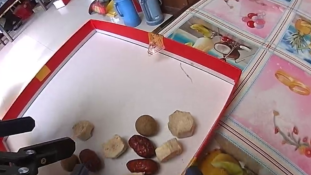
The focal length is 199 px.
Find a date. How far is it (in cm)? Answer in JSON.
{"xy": [142, 167], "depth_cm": 18.8}
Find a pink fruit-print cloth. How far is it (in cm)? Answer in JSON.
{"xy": [292, 121], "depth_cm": 17.2}
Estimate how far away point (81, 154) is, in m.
0.211
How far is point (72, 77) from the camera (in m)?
0.294
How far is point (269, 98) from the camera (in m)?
0.194
